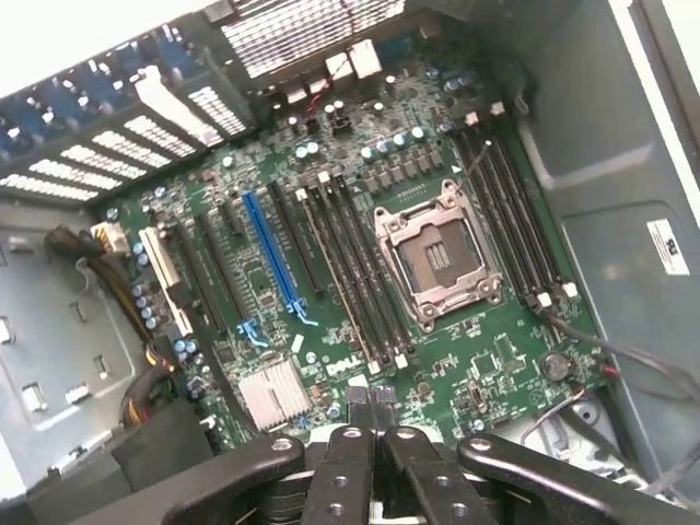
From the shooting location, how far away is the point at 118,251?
321mm

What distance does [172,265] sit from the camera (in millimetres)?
335

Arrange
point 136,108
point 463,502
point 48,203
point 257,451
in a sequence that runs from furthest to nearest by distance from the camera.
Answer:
point 48,203 > point 136,108 > point 257,451 > point 463,502

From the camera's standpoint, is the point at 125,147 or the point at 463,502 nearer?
the point at 463,502

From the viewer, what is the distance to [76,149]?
0.244 meters

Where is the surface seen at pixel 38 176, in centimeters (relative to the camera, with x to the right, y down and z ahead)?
(-18.6, -5.5, 25.6)

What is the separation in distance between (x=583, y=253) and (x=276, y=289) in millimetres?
229

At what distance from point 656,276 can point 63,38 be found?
0.318 metres

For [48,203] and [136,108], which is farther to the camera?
[48,203]

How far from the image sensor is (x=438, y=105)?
0.328 meters

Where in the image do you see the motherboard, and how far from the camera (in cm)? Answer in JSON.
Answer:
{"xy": [328, 273], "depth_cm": 33.4}

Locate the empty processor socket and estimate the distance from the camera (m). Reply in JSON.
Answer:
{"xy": [438, 257], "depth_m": 0.330}

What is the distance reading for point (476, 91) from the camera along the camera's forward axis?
0.327 m

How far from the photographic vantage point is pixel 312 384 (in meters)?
0.338

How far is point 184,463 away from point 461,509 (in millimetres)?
254

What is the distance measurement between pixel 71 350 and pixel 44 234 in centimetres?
8.0

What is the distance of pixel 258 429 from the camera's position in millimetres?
331

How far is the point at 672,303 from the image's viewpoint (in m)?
0.236

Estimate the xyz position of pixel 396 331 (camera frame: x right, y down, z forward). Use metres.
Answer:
(0.037, 0.049, 0.331)
